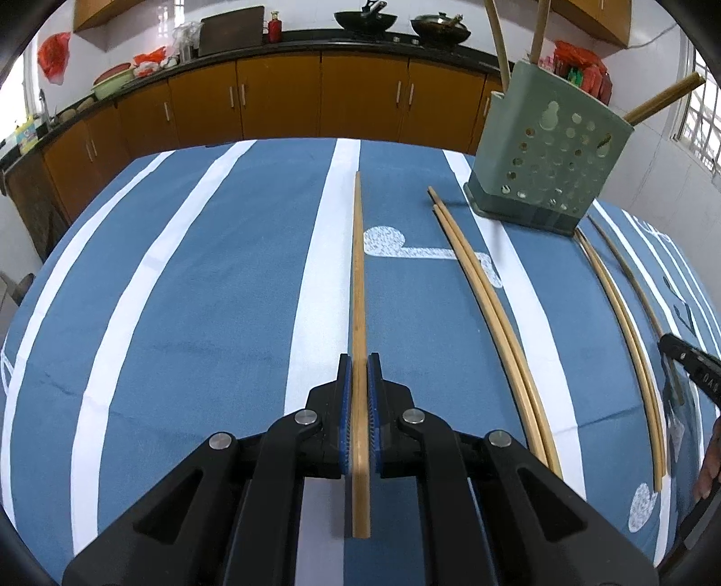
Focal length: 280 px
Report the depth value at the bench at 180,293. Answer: roughly 15.0 centimeters
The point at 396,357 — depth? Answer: roughly 13.7 centimeters
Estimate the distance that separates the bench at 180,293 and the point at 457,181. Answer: roughly 27.0 centimeters
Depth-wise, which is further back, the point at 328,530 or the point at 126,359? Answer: the point at 126,359
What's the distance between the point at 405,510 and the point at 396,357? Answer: roughly 7.6 centimeters
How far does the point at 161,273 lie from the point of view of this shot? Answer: roughly 15.8 centimeters
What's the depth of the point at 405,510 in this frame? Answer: roughly 9.0 centimeters
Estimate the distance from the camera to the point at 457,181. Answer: roughly 26.4 centimeters
